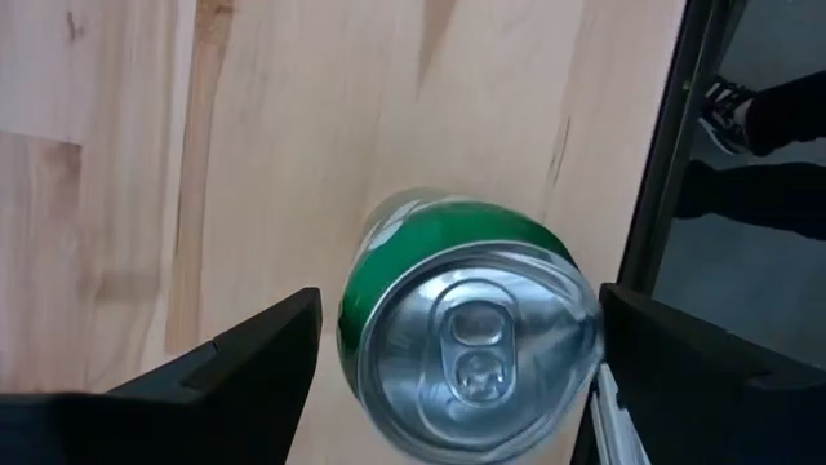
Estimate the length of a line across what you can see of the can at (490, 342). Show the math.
Real size ≈ 6.0 cm
Endpoints: (344, 295), (592, 375)
Apparent size = sqrt((592 - 344)^2 + (375 - 295)^2) = 261 px
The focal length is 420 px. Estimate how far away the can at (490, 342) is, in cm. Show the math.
Distance = focal length * real size / apparent size = 420 * 6.0 / 261 = 9.7 cm
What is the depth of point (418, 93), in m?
0.20
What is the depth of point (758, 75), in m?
1.02
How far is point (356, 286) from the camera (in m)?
0.10
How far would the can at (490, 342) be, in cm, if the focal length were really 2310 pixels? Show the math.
Distance = focal length * real size / apparent size = 2310 * 6.0 / 261 = 53.1 cm
